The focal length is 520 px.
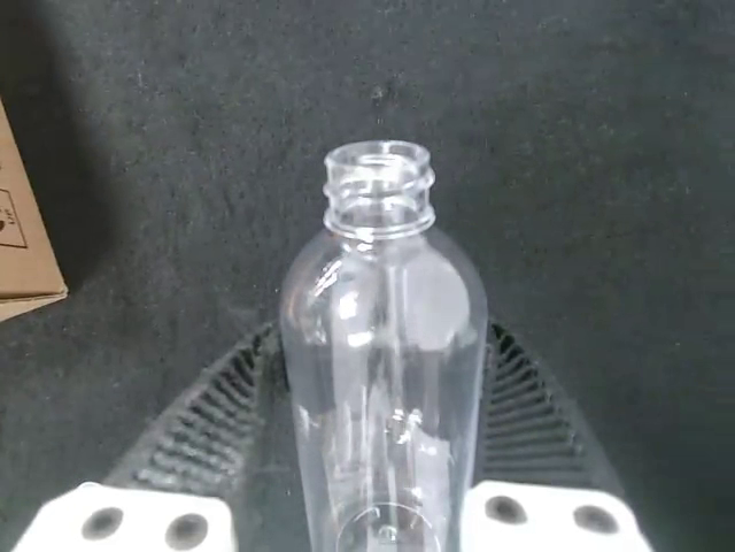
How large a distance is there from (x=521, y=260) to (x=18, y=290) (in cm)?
17.9

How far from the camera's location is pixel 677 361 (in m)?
0.194

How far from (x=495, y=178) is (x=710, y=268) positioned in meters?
0.085

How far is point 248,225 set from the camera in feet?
0.670

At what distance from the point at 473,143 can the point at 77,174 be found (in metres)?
0.157

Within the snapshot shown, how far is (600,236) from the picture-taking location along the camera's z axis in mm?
196

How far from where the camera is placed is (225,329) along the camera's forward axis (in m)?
0.203

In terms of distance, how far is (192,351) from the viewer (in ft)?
0.668

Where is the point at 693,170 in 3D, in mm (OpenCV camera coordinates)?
(124, -37, 195)

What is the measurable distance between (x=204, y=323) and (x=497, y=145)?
0.435 feet

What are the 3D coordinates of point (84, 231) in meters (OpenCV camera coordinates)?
(-0.109, -0.015, 0.208)

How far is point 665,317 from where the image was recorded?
19.4 cm

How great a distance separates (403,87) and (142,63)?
10.4cm

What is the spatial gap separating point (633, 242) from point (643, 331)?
1.32 inches

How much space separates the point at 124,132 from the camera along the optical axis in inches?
8.20

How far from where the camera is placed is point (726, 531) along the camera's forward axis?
191 mm

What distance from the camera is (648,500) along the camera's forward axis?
193 millimetres

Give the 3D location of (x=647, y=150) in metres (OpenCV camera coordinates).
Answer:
(0.108, -0.045, 0.196)
